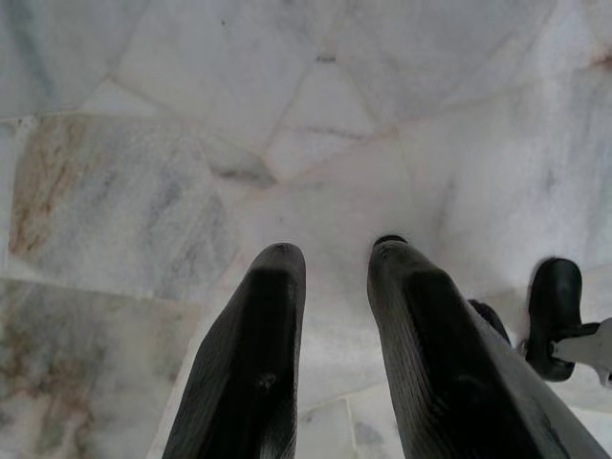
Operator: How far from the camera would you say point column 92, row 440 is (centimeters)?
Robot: I'd estimate 72.9 centimetres.
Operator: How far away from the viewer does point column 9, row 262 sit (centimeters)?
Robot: Its depth is about 74.0 centimetres.
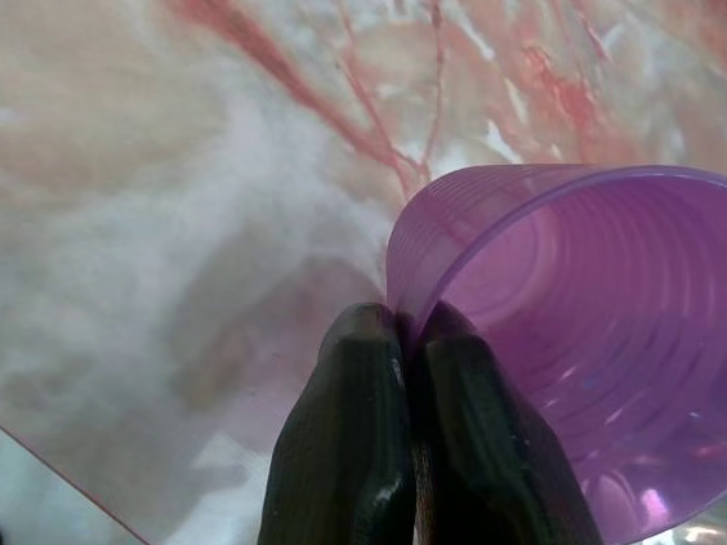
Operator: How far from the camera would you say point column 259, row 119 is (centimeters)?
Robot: I'd estimate 18.8 centimetres.
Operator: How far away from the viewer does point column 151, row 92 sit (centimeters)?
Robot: Its depth is about 17.0 centimetres.
